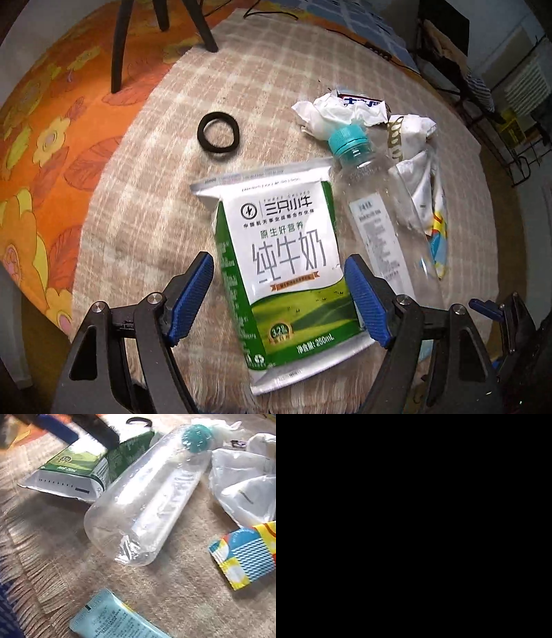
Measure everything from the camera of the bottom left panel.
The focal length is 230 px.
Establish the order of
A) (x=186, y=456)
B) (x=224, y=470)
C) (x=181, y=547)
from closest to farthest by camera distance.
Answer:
(x=181, y=547) < (x=224, y=470) < (x=186, y=456)

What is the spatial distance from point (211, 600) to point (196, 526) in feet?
0.22

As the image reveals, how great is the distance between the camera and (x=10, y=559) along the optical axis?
17.4cm

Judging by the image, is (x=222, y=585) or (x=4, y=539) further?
(x=4, y=539)

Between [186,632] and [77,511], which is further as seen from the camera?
[77,511]

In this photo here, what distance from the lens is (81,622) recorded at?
5.40 inches

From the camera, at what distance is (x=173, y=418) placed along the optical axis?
355mm

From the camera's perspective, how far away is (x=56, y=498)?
0.722ft

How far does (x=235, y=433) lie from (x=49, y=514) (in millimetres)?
213

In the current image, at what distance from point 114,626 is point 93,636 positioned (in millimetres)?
15

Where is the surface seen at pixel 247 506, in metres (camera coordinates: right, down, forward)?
(0.096, -0.022, 0.189)

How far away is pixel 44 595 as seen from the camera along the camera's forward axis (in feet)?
0.50

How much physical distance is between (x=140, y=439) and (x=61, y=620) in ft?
0.60

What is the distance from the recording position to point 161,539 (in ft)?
0.57

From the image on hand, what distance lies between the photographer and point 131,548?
17.4 cm

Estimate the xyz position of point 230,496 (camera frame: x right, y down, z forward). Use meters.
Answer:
(0.081, -0.029, 0.194)

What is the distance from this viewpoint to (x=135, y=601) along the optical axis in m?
0.15

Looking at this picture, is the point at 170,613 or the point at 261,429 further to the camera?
the point at 261,429

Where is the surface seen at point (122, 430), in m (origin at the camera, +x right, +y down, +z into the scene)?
(-0.020, -0.108, 0.241)

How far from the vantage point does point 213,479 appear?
0.687 feet

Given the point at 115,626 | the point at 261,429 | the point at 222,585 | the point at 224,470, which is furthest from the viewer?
the point at 261,429

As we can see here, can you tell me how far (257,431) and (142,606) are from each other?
38.3cm

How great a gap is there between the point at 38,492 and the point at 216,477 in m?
0.18
